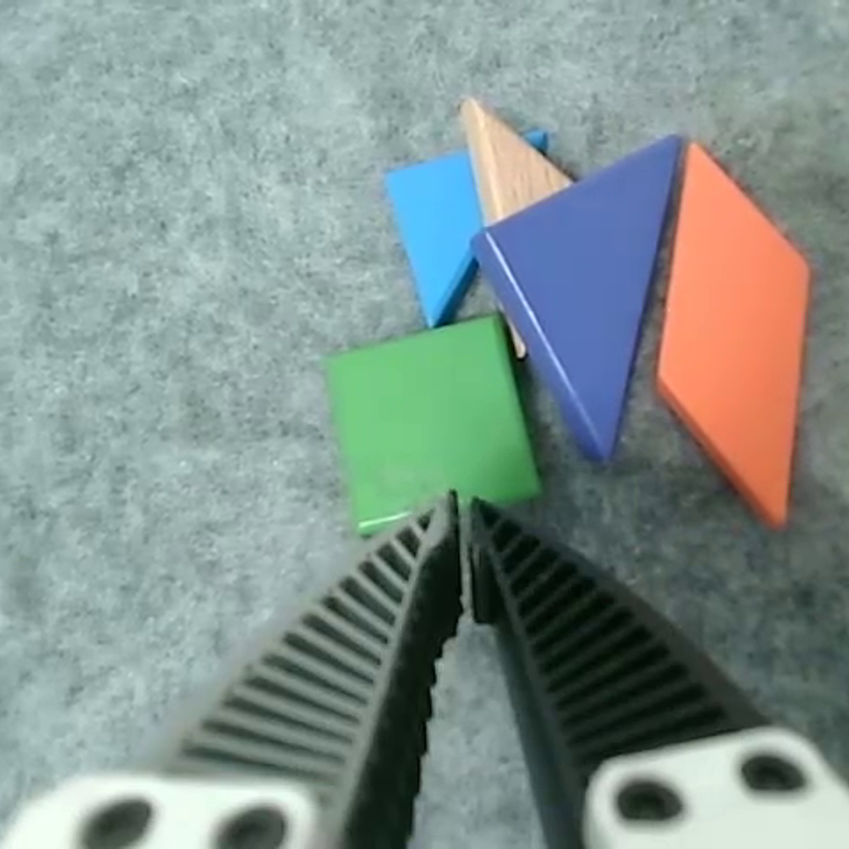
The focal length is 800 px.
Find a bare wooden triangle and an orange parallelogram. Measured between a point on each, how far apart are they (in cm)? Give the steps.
Bare wooden triangle: at (510, 163), depth ≈ 14.8 cm
Orange parallelogram: at (736, 326), depth ≈ 14.4 cm
Gap across the image ≈ 5.1 cm
Depth gap = 14.8 − 14.4 = 0.4 cm
Total distance = √(gap across the image² + depth gap²) = √(5.1² + 0.4²) = 5.1 cm
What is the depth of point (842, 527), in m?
0.145
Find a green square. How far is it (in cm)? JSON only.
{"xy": [432, 423], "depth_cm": 14.1}
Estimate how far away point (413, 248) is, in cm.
15.7
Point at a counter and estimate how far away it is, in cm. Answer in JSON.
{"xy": [138, 266], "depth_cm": 17.1}
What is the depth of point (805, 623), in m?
0.142
